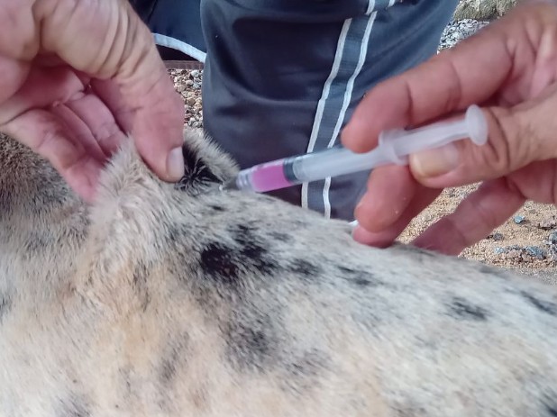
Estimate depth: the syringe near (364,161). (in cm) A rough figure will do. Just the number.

42

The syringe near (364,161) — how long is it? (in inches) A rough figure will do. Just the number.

4

